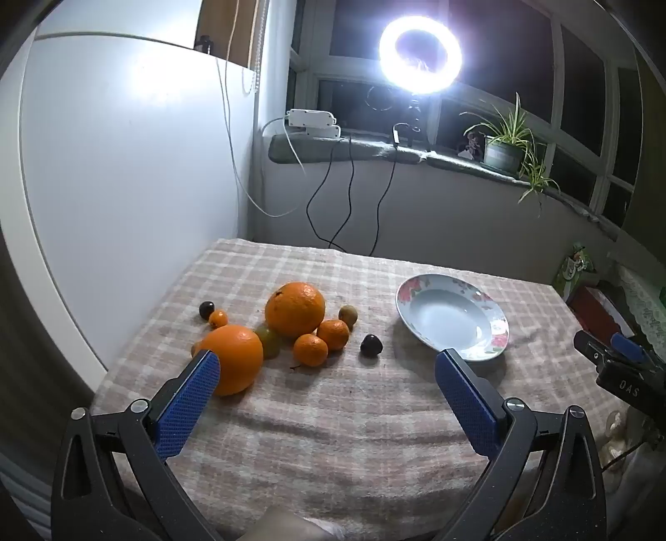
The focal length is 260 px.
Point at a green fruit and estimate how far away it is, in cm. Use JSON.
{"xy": [271, 341], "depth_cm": 27.5}
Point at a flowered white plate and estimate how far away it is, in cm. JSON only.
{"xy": [442, 308], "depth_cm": 36.3}
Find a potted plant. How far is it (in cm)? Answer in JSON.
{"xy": [507, 143], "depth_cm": 57.3}
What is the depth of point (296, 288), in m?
0.300
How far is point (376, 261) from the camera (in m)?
0.476
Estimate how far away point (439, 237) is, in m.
0.731
